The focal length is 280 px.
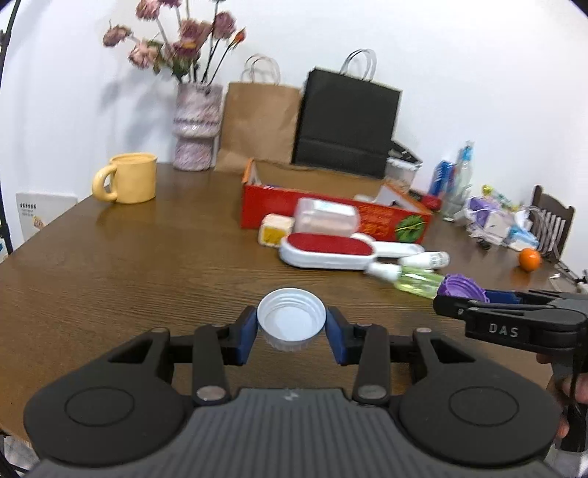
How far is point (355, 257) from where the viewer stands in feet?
1.13

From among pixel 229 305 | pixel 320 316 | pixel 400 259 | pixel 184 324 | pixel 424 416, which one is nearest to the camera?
pixel 424 416

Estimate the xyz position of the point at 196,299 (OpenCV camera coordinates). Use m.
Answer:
(-0.095, 0.053, 0.255)

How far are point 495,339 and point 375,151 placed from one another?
65.1 centimetres

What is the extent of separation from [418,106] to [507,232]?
48.2 centimetres

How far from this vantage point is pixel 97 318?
0.20 m

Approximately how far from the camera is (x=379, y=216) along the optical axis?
0.43 m

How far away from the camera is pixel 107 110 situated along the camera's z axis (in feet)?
2.19

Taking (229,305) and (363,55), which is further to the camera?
(363,55)

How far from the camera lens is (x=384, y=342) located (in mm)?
88

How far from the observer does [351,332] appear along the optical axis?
0.352 feet

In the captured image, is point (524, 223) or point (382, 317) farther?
point (524, 223)

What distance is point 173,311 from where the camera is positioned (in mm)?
234

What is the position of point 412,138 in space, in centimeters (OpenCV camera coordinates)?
(39.2, -34.8, 78.6)

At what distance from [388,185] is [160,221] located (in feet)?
1.63

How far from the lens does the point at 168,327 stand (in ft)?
0.71

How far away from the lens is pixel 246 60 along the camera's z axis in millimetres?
653

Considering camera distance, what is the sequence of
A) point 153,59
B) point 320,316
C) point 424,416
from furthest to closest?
1. point 153,59
2. point 320,316
3. point 424,416

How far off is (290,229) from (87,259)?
0.27 metres

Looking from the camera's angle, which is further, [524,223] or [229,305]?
[524,223]

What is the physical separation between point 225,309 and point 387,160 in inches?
24.95

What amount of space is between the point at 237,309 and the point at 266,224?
143 mm

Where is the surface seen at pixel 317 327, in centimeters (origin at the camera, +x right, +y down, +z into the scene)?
(1.3, 4.3, 14.1)
